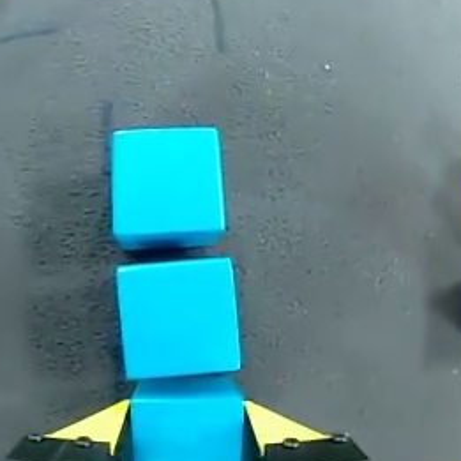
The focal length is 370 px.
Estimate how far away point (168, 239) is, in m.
0.102
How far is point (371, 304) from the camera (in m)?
0.128
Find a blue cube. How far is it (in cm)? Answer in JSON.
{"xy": [166, 182], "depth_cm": 9.7}
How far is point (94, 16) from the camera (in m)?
0.133
